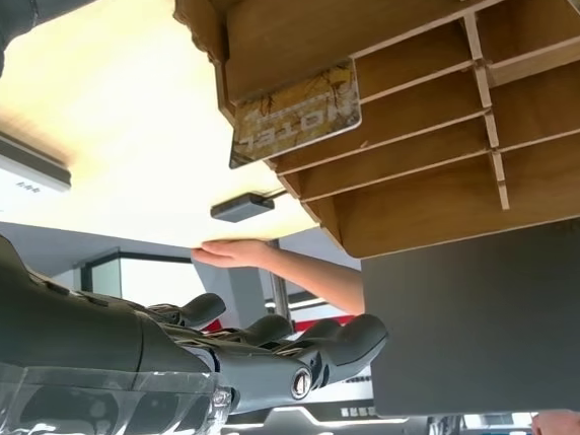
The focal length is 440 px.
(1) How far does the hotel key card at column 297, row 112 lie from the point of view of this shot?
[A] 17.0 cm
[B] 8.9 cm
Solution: A
